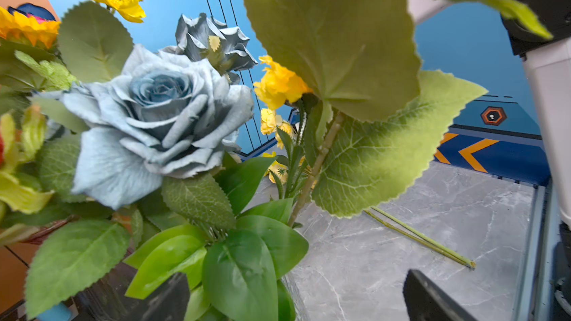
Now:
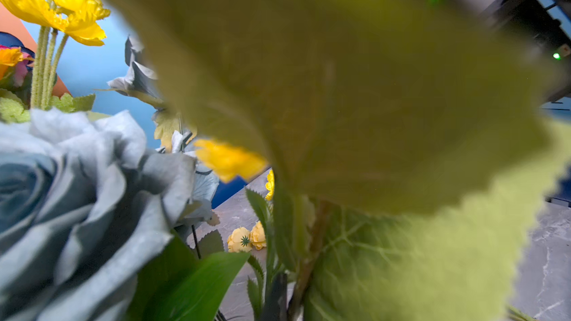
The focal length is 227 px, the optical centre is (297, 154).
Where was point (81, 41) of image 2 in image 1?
[127, 18]
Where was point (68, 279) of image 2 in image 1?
[205, 126]
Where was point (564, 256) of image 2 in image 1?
[504, 217]
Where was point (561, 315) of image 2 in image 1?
[496, 256]
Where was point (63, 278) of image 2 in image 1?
[205, 124]
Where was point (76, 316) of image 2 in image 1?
[213, 139]
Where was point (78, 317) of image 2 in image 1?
[214, 139]
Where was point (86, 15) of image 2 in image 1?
out of view
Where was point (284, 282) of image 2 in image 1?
on the gripper
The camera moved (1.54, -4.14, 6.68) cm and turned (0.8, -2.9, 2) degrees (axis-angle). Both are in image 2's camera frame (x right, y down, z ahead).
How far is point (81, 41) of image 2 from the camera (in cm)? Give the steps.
In image 1: (127, 18)
Lens distortion: small, but non-square pixels can throw off triangulation
Depth by eye ~ 22.5 cm
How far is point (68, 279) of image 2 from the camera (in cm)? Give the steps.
In image 1: (205, 126)
Lens distortion: small, but non-square pixels can throw off triangulation
Depth by eye ~ 5.9 cm
